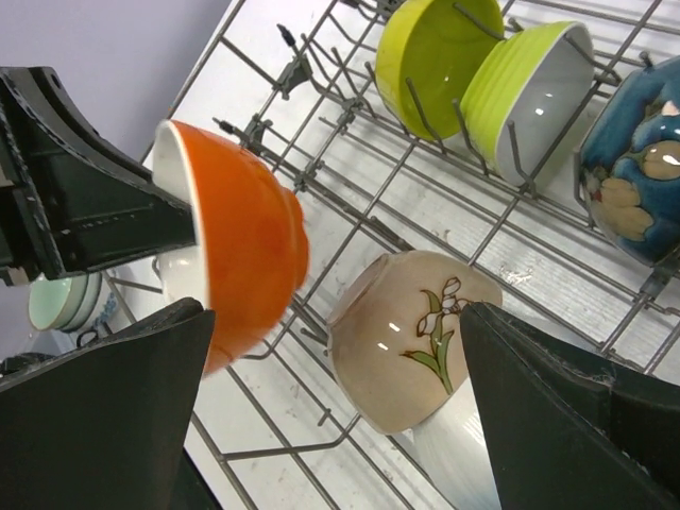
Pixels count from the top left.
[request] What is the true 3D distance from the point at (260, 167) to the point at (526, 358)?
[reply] about 13.9 centimeters
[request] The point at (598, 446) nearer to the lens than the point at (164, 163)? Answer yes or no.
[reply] yes
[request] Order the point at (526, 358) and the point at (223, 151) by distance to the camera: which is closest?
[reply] the point at (526, 358)
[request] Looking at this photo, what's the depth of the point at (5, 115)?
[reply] about 20.0 centimeters
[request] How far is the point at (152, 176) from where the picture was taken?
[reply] about 24.9 centimeters
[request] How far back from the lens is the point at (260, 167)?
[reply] about 19.9 centimeters
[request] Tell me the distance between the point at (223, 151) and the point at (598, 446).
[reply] about 16.1 centimeters
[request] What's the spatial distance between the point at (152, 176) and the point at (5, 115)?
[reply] about 6.9 centimeters
